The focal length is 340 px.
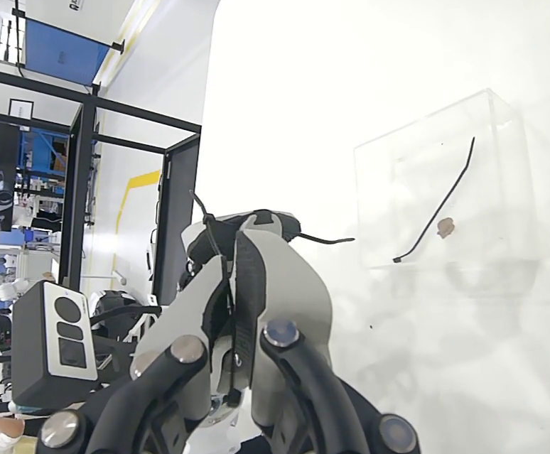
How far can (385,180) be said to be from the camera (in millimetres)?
295

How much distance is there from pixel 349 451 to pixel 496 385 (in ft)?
0.663

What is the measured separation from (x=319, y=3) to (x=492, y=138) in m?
0.264

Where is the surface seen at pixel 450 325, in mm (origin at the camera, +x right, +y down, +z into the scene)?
(117, 69, 240)

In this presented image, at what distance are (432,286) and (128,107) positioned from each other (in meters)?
0.917

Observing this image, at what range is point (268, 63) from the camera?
0.456m

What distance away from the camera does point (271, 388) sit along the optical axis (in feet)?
0.270

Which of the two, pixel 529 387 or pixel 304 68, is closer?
pixel 529 387

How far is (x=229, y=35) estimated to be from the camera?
1.834ft

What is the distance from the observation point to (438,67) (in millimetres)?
270

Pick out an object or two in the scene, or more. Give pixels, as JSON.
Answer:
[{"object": "clear plastic box", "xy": [499, 131]}, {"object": "zip tie", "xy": [330, 241]}]

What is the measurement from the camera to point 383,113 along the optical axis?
1.001 ft

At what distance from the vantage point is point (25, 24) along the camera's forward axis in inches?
136.57

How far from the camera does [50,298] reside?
0.180 meters

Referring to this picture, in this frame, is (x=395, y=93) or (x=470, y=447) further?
(x=395, y=93)

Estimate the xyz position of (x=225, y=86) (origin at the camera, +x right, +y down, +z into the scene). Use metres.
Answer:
(-0.083, -0.217, 0.546)

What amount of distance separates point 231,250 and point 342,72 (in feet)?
0.863

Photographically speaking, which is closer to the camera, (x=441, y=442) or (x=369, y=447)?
(x=369, y=447)
